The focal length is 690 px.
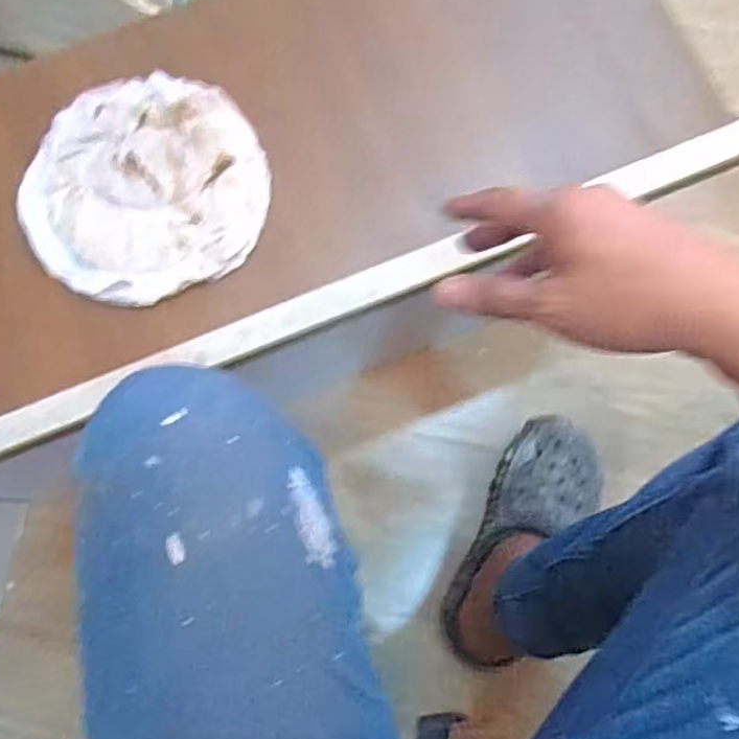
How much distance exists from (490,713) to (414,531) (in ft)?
0.733

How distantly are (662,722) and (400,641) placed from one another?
15.88 inches

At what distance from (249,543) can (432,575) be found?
48.8 centimetres

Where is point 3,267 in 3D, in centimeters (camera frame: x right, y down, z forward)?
(-28.0, -7.8, 50.7)

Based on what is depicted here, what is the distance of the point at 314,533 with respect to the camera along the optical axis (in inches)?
14.47

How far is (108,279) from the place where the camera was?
49.7 cm

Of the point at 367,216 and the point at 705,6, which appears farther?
the point at 705,6

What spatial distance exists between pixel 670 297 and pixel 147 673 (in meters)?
0.295

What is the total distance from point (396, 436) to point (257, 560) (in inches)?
19.04

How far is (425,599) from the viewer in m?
0.777

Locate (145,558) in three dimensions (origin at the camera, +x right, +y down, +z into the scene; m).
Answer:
(-0.110, 0.093, 0.327)

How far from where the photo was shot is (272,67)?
0.542 m

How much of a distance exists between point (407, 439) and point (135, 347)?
0.396 meters

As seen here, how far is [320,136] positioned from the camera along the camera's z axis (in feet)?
1.762

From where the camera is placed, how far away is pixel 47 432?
47.4 cm

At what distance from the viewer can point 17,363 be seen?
49.6 centimetres

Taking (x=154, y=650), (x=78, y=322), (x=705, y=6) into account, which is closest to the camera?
(x=154, y=650)

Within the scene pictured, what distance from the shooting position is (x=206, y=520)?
329 millimetres

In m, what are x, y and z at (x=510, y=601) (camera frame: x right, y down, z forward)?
(0.128, 0.216, 0.648)

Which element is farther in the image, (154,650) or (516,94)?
(516,94)

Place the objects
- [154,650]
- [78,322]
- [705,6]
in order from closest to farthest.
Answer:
[154,650]
[78,322]
[705,6]

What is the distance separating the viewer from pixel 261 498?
0.344 meters
